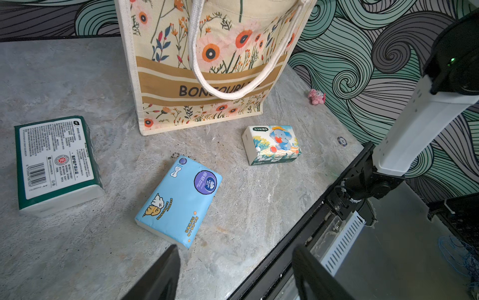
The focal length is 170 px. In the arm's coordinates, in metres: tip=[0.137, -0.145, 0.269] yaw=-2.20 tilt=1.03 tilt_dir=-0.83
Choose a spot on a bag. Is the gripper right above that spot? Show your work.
Bag: pixel (208, 53)
Spot straight below the gripper: (191, 256)
Error right in the image ≈ -0.027 m (as if seen from straight overhead; perspective puts the point's pixel right of the landing spot)
Error up in the image ≈ 0.267 m
Image right, in the arm's axes = (cos(yaw), sin(yaw)) = (cos(-2.20), sin(-2.20)) = (-0.589, -0.808)
Image up, in the arm's axes = (-sin(yaw), cos(yaw)) = (0.808, -0.589)
Move = error right × image right + error up × image up = -0.027 × (-0.589, -0.808) + 0.267 × (0.808, -0.589) = (0.232, -0.135) m
Goal = tip + move = (0.137, -0.145) + (0.232, -0.135) = (0.369, -0.280) m
Distance to move = √(0.232² + (-0.135)²) = 0.268 m
Lined up (within 0.02 m)? 0.268 ≥ 0.02, so no
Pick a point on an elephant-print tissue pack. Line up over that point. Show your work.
Elephant-print tissue pack: pixel (272, 146)
Spot straight below the gripper: (191, 256)
Error right in the image ≈ 0.165 m
Error up in the image ≈ 0.227 m
Image right, in the arm's axes = (cos(yaw), sin(yaw)) = (cos(-2.20), sin(-2.20)) = (-0.589, -0.808)
Image up, in the arm's axes = (-sin(yaw), cos(yaw)) = (0.808, -0.589)
Move = error right × image right + error up × image up = 0.165 × (-0.589, -0.808) + 0.227 × (0.808, -0.589) = (0.086, -0.267) m
Goal = tip + move = (0.137, -0.145) + (0.086, -0.267) = (0.223, -0.412) m
Distance to move = √(0.086² + (-0.267)²) = 0.281 m
Lined up before moving (within 0.02 m)? 0.281 ≥ 0.02, so no
